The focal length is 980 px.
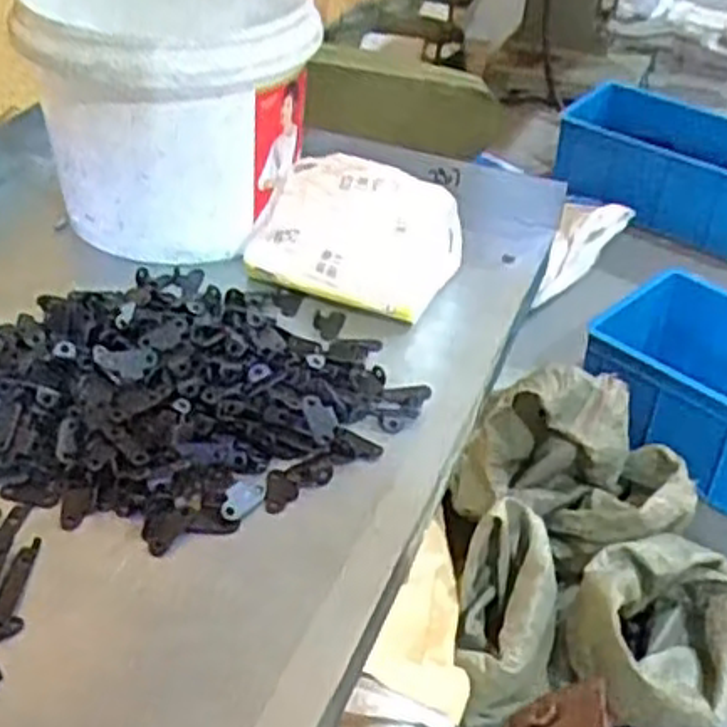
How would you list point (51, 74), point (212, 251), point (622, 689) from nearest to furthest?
point (51, 74)
point (212, 251)
point (622, 689)

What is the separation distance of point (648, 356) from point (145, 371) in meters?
1.328

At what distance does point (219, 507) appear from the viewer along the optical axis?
1.578ft

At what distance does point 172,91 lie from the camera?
576 millimetres

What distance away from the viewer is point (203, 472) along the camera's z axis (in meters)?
0.498

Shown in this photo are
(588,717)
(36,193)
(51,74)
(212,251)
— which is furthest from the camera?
(36,193)

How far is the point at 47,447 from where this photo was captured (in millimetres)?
504

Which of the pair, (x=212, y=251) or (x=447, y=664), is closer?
(x=212, y=251)

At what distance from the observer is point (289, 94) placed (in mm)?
632

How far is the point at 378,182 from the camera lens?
60.1 cm

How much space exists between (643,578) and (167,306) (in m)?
0.955

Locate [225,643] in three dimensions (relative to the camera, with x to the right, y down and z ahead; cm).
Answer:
(-5.9, 12.1, 42.6)

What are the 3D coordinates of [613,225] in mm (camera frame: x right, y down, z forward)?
(570, -314, 2229)

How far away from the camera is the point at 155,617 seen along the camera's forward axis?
1.423 feet

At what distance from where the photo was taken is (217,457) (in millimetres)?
504

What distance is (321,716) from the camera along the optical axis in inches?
15.81

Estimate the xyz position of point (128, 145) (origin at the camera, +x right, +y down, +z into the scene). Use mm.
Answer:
(-142, -132, 603)

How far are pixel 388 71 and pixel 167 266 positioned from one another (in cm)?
117.9

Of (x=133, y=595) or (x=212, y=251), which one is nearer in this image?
(x=133, y=595)

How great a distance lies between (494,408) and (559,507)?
17.9cm

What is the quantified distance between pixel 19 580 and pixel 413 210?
30.0 cm

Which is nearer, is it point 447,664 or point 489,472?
point 447,664

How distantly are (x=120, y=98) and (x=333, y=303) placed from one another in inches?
6.87
